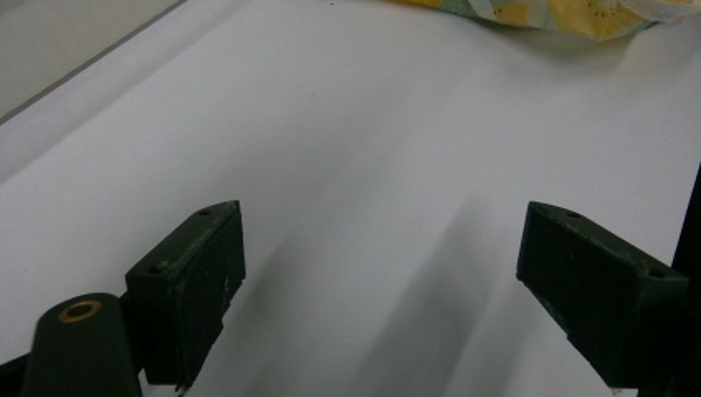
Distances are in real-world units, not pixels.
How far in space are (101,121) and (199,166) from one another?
43mm

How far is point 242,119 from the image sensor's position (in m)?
0.142

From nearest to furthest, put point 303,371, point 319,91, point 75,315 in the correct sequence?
point 75,315
point 303,371
point 319,91

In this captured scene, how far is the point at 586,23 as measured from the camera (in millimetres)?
142

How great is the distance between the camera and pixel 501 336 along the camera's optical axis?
118 mm

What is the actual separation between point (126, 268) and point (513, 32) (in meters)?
0.195

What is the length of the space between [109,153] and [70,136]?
1.7cm

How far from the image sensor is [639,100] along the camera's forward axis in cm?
16.6

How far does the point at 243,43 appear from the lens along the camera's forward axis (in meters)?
0.157

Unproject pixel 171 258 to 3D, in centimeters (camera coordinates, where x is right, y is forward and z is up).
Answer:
(-3.4, 6.7, -1.1)

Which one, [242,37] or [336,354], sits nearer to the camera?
[336,354]

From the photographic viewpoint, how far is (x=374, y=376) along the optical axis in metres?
0.110

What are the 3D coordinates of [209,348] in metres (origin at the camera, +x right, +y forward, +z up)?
(-0.030, 0.076, -0.032)

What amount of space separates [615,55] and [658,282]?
0.538ft

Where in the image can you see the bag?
[546, 14]

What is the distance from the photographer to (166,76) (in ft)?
0.480

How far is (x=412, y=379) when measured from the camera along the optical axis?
0.111m

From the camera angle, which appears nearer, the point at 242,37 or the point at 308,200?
the point at 308,200
